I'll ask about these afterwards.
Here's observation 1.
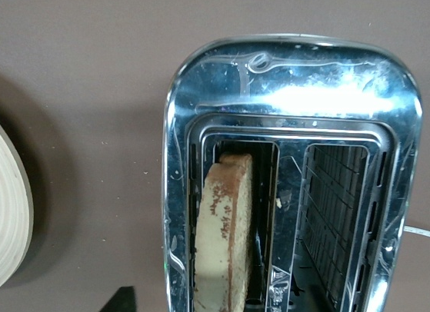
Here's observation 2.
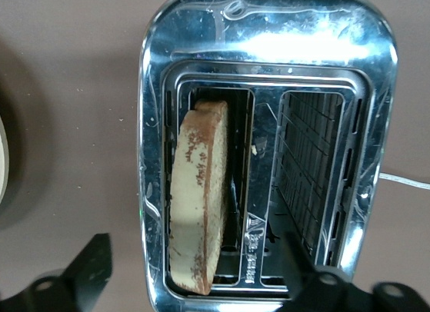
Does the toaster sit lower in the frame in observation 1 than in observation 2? yes
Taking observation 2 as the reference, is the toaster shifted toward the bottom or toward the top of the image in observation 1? toward the bottom
